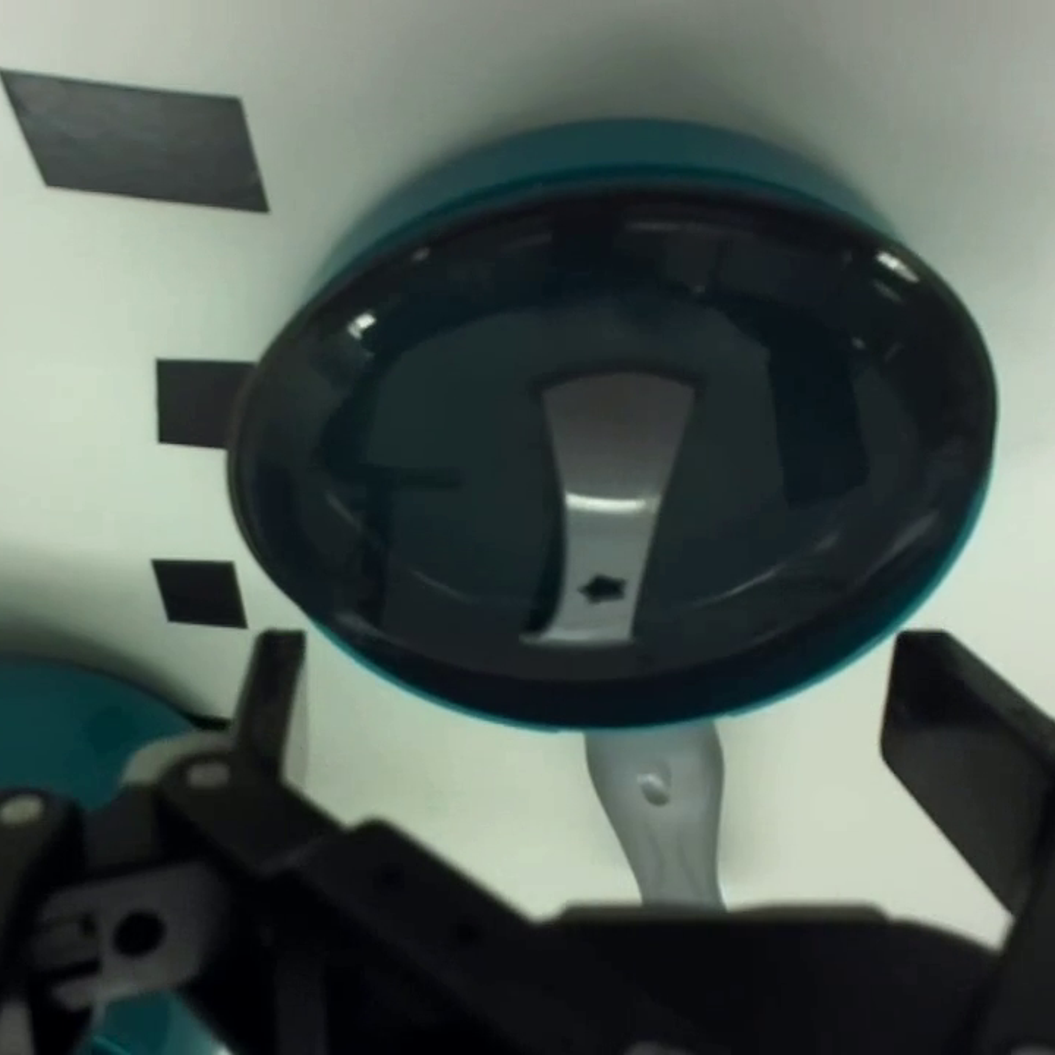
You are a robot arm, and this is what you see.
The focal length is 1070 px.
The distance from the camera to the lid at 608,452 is 17cm.
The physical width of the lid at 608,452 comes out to 11cm.
